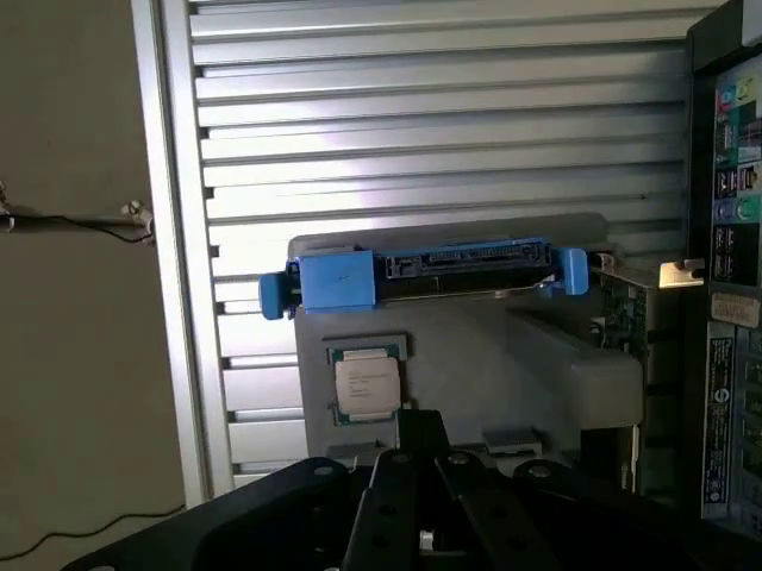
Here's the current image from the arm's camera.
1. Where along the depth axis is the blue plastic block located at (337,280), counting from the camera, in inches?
It's roughly 6.3 in from the lens.
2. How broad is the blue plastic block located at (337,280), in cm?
2.5 cm
